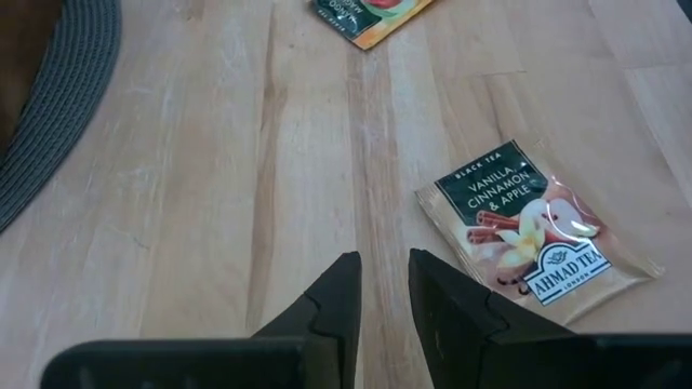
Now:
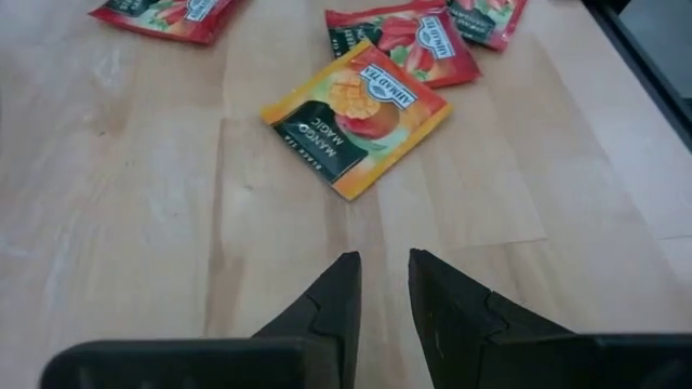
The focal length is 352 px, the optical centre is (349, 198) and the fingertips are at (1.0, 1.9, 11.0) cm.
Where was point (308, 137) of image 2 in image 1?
[336, 9]
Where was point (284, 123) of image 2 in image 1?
[318, 1]
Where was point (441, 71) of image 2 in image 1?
out of view
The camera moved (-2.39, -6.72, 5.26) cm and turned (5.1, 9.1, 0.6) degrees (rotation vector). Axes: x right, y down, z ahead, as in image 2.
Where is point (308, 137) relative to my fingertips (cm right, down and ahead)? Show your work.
In image 1: (336, 9)
Lens distortion: small
Without the rotation = (336, 9) rotated by (-5.1, -9.1, -0.6) degrees = (279, 45)
Parallax in y = 45 - 137 = -92 px
Pixels from centre = 45 - 198 = -153 px
Depth = (focal length * move down - pixels from centre * move ahead) / parallax = (352 * (-6.72) - (-153) * 5.26) / (-92) = (-2365.44 - (-804.78)) / (-92) = -1560.66 / (-92) = 17.0 cm
Right of the camera = (x - centre x) * depth / focal length = (308 - 349) * 17.0 / 352 = -2.0 cm
Down from the camera = (y - centre y) * depth / focal length = (137 - 198) * 17.0 / 352 = -2.9 cm
Offset = (right, down, depth) - fingertips = (-2.0, -2.9, 17.0) - (1.0, 1.9, 11.0) = (-3.0, -4.8, 6.0) cm
Between the fingers? no
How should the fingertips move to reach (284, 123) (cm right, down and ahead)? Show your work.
In image 1: (318, 1)
Lens distortion: small
Without the rotation = (318, 1) rotated by (-5.1, -9.1, -0.6) degrees = (261, 36)
Parallax in y = 36 - 123 = -87 px
Pixels from centre = 36 - 198 = -162 px
Depth = (focal length * move down - pixels from centre * move ahead) / parallax = (352 * (-6.72) - (-162) * 5.26) / (-87) = (-2365.44 - (-852.12)) / (-87) = -1513.32 / (-87) = 17.4 cm
Right of the camera = (x - centre x) * depth / focal length = (284 - 349) * 17.4 / 352 = -3.2 cm
Down from the camera = (y - centre y) * depth / focal length = (123 - 198) * 17.4 / 352 = -3.7 cm
Offset = (right, down, depth) - fingertips = (-3.2, -3.7, 17.4) - (1.0, 1.9, 11.0) = (-4.2, -5.6, 6.4) cm
Between the fingers? no
